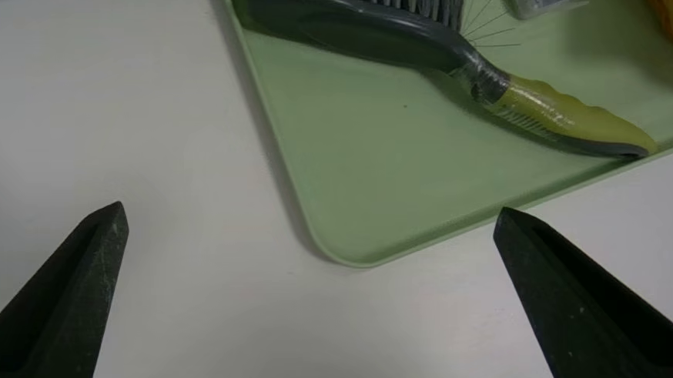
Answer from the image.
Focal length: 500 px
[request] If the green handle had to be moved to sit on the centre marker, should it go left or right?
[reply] left
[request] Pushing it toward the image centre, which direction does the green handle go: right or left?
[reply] left
